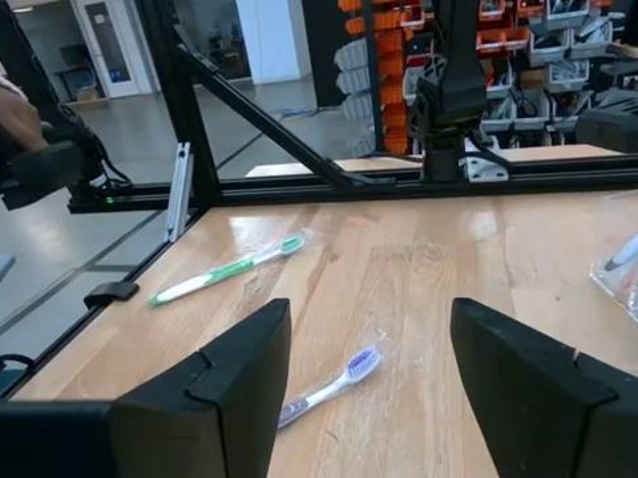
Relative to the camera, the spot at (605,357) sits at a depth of 12.0 in.
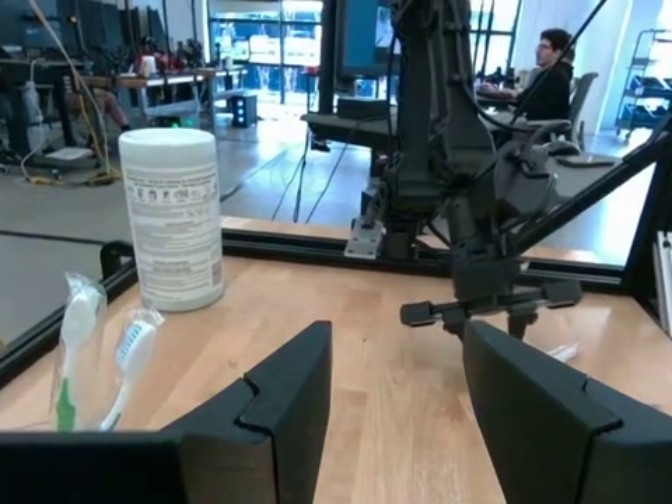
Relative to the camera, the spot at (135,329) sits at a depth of 9.5 in.
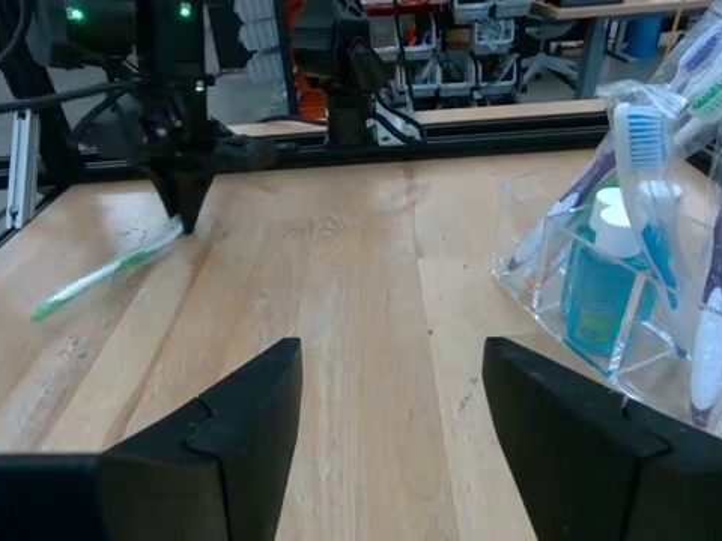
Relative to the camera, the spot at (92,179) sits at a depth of 23.8 in.
